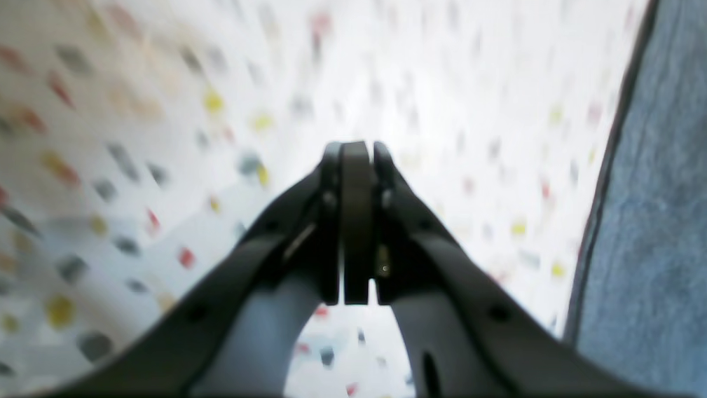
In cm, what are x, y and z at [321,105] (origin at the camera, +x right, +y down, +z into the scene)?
(-1.7, -5.0, 20.2)

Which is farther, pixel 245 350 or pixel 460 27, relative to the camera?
pixel 460 27

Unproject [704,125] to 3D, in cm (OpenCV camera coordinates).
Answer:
(23.3, -4.9, 24.9)

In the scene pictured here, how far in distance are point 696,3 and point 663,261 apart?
0.169 m

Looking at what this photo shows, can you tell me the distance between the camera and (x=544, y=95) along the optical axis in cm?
22.5

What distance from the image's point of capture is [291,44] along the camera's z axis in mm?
199

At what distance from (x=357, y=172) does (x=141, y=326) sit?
0.152 metres

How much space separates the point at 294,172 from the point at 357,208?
0.109 meters

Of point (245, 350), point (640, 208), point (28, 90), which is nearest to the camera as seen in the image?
point (245, 350)

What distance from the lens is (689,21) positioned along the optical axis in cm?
24.0

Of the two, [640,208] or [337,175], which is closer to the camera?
[337,175]

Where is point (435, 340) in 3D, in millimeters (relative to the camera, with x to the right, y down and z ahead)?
(17, 29, 78)

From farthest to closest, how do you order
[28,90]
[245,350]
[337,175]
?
[28,90]
[337,175]
[245,350]

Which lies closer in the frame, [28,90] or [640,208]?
[28,90]

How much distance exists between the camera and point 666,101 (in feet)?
0.790

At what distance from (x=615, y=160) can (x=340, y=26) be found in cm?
18.7

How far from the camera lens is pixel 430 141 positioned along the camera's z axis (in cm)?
21.4

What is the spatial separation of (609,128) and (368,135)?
15.2 cm

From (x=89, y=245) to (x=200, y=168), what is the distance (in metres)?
0.064

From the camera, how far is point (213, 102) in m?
0.193

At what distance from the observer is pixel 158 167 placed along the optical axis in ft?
0.619

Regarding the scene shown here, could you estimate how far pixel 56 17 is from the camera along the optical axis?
0.584ft

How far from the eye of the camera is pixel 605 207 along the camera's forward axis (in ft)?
0.776
